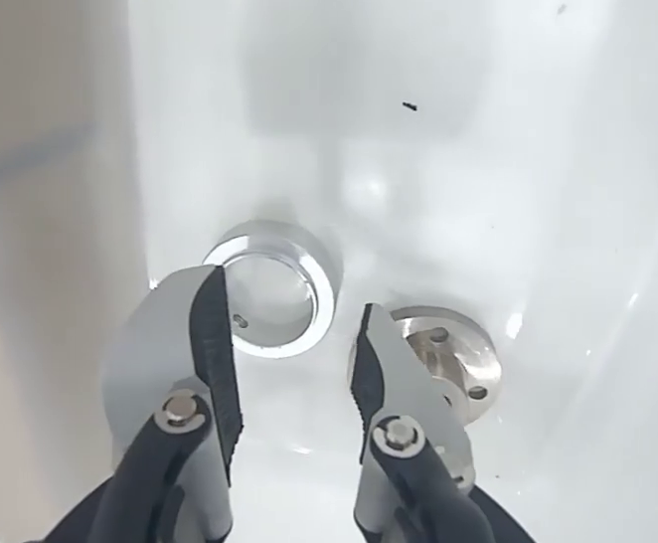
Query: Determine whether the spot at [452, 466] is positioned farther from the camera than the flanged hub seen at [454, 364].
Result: No.
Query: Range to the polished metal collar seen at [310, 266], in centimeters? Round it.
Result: 16 centimeters.
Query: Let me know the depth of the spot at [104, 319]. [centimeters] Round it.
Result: 17 centimeters.
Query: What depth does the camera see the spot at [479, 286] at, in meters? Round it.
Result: 0.17 meters.
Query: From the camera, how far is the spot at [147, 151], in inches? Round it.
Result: 6 inches.
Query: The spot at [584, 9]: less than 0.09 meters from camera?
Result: No.
